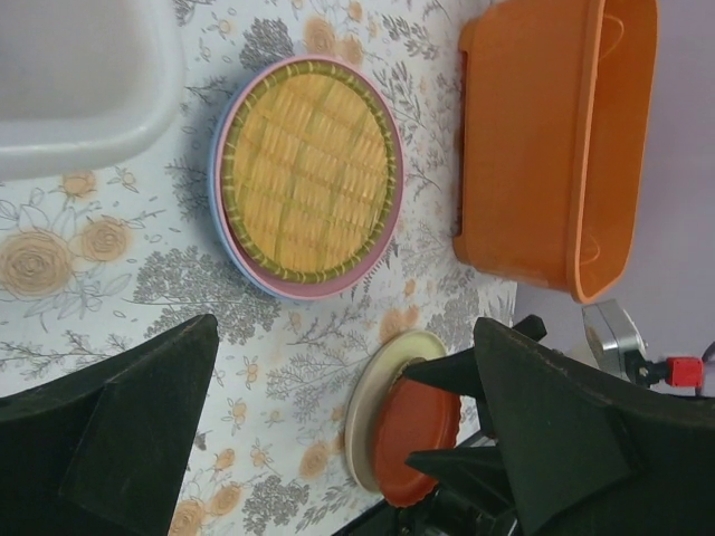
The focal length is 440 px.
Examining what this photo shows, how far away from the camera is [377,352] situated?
0.51m

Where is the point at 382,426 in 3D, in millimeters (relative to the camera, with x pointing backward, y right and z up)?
(-492, 38, -173)

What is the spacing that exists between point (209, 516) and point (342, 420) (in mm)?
166

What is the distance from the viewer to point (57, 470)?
0.07m

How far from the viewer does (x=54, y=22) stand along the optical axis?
24.6cm

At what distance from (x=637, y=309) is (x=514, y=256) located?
13.25 inches

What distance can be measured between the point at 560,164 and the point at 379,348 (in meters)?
0.28

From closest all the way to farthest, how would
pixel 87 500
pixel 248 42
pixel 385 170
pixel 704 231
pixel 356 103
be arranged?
1. pixel 87 500
2. pixel 248 42
3. pixel 356 103
4. pixel 385 170
5. pixel 704 231

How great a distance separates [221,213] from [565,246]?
364 mm

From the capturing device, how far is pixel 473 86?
536 millimetres

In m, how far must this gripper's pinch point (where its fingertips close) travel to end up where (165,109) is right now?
0.11

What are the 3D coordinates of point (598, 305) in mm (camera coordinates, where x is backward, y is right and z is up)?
(-309, 177, -24)

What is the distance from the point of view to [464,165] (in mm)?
565

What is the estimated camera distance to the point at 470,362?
0.37 meters

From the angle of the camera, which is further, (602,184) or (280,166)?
(602,184)

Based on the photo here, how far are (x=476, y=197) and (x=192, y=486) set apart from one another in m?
0.45

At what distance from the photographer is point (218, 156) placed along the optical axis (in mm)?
291

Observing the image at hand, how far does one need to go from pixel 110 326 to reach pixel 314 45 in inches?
11.17

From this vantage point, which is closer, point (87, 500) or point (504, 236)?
point (87, 500)

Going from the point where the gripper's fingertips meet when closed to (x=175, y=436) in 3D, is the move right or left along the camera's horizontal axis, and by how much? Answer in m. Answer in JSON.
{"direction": "left", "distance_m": 0.044}

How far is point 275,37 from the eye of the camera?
1.156ft

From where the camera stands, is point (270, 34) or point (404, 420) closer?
point (270, 34)

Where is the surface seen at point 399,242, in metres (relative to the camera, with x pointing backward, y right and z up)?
(-0.514, 0.059, 0.034)

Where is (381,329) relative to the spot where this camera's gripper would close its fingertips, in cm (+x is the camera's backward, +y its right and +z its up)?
(-36.3, 4.0, -4.9)

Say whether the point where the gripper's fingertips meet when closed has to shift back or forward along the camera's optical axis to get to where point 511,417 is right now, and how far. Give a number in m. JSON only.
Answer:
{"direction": "back", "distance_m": 0.034}

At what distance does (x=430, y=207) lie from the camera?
0.55 metres

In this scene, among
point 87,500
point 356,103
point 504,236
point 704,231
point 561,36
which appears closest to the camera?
point 87,500
